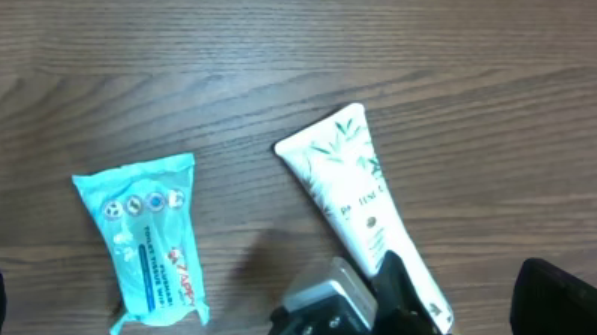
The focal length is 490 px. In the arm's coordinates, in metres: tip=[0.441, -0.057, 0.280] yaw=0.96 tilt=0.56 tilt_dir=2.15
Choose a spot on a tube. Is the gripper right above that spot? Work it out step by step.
Tube: at (329, 156)
Spot straight below the gripper: (166, 180)
Offset right in the picture ≈ 0.127 m
Offset up in the picture ≈ 0.018 m
Picture right, in the arm's axes = (cos(yaw), sin(yaw)) = (cos(0.96), sin(0.96)) = (0.574, 0.819)
Picture up, in the arm's axes = (-sin(yaw), cos(yaw)) = (-0.819, 0.574)
Move = offset right × picture right + offset up × picture up = 0.127 × (0.574, 0.819) + 0.018 × (-0.819, 0.574) = (0.058, 0.114) m
New position = tip + move = (0.441, -0.057) + (0.058, 0.114) = (0.499, 0.057) m
Length of the move = √(0.058² + 0.114²) = 0.128 m
Lined up (within 0.02 m)? 0.128 ≥ 0.02, so no
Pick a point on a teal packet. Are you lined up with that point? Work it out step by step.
Teal packet: at (136, 195)
Spot straight below the gripper: (166, 180)
Offset right in the picture ≈ -0.021 m
Offset up in the picture ≈ -0.011 m
Picture right, in the arm's axes = (cos(yaw), sin(yaw)) = (cos(0.96), sin(0.96)) = (0.574, 0.819)
Picture up, in the arm's axes = (-sin(yaw), cos(yaw)) = (-0.819, 0.574)
Move = offset right × picture right + offset up × picture up = -0.021 × (0.574, 0.819) + (-0.011) × (-0.819, 0.574) = (-0.003, -0.024) m
New position = tip + move = (0.441, -0.057) + (-0.003, -0.024) = (0.438, -0.081) m
Length of the move = √((-0.003)² + (-0.024)²) = 0.024 m
Lined up (within 0.02 m)? 0.024 ≥ 0.02, so no
